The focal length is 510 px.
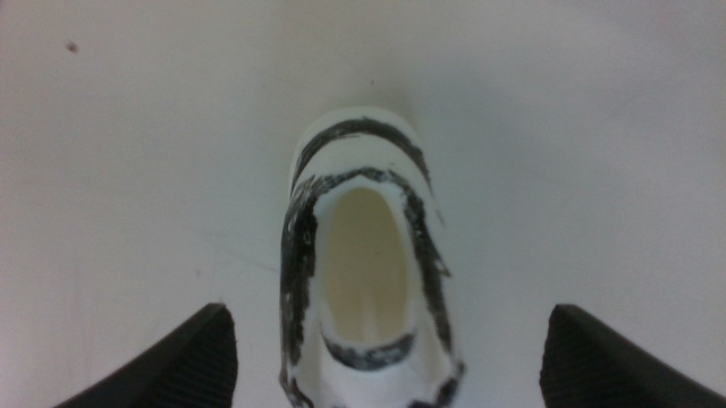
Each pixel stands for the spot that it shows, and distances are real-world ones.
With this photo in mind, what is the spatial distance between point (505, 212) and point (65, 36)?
0.529 feet

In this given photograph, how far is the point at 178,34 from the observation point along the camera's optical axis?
17.2 cm

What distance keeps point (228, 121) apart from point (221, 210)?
0.031 metres

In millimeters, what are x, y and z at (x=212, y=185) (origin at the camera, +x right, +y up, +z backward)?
(-50, 7, -179)

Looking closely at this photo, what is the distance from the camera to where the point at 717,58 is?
17.5cm

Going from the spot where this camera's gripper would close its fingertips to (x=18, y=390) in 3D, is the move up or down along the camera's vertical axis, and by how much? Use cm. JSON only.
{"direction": "down", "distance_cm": 3.6}

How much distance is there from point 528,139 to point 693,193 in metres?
0.063

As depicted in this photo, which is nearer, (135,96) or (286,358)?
(286,358)

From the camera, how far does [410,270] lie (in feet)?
0.488

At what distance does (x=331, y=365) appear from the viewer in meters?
0.129

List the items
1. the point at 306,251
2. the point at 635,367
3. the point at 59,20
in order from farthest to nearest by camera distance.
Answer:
the point at 59,20, the point at 306,251, the point at 635,367

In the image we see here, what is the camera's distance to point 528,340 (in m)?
0.189

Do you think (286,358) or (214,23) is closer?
(286,358)

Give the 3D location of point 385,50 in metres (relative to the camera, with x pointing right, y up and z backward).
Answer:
(0.010, 0.053, -0.174)

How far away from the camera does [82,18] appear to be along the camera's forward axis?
0.171m

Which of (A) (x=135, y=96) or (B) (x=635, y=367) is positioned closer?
(B) (x=635, y=367)

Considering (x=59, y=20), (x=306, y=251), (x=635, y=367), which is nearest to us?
(x=635, y=367)

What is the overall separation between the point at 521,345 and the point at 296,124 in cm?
11.4

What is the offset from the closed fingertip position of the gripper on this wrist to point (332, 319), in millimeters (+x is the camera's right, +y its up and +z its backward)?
(-13, 3, -12)

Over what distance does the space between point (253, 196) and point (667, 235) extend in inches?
5.85

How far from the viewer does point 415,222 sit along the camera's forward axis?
14.7cm

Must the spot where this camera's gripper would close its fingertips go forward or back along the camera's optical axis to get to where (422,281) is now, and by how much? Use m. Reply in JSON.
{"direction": "forward", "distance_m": 0.037}

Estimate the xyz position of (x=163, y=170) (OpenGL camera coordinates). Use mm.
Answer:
(-66, 12, -178)

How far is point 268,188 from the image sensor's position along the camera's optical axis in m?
0.179

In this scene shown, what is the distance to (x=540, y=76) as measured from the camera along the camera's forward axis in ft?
0.575

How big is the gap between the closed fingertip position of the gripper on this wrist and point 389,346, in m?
0.015

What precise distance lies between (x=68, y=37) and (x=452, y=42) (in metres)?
0.128
